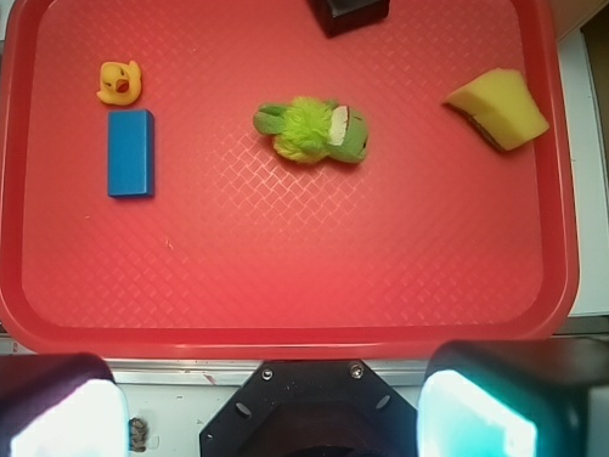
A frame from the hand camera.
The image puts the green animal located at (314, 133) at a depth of 25.9 centimetres.
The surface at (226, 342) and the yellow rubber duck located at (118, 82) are 19.8 centimetres apart.
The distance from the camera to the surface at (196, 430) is 27.1 centimetres.
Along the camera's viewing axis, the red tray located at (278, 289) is 28.3 centimetres out.
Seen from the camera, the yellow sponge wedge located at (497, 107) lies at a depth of 27.2 centimetres.
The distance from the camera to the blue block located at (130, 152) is 27.4 centimetres.
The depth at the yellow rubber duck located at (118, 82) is 26.9 centimetres.
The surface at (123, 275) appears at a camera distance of 27.8 centimetres.
